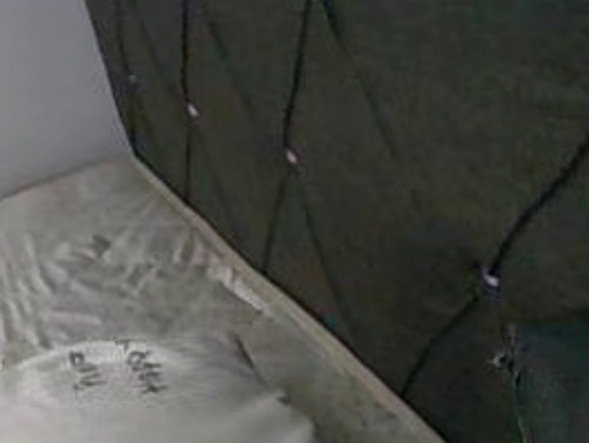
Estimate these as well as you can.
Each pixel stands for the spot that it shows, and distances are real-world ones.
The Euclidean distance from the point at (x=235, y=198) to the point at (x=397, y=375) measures 0.316 metres.
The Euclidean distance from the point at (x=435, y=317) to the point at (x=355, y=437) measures 0.135 metres.
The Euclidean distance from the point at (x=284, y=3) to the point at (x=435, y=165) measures 0.194 metres.
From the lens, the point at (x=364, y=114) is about 0.635 metres away.
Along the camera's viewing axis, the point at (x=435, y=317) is 0.649 metres out.
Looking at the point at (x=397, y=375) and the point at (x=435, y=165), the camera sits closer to the point at (x=435, y=165).
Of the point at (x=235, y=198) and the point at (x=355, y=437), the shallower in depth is the point at (x=355, y=437).
